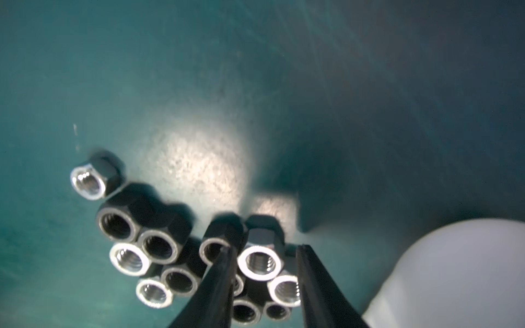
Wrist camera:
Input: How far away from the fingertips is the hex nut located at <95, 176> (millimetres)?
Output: It's 97 mm.
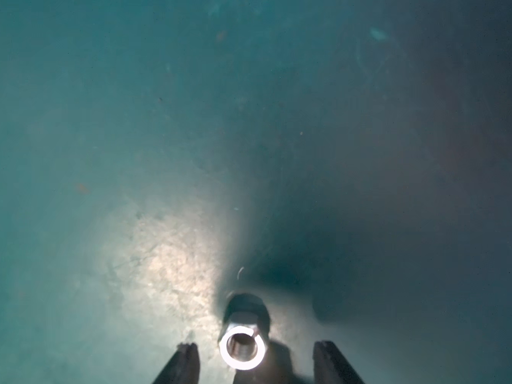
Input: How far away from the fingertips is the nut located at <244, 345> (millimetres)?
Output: It's 15 mm.
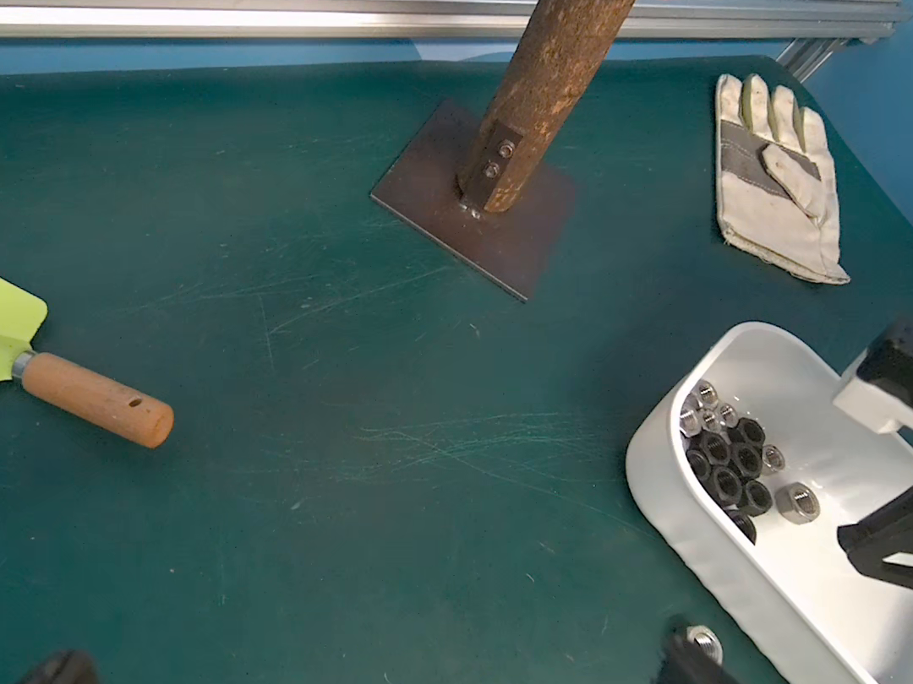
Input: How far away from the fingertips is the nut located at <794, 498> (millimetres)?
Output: It's 425 mm.
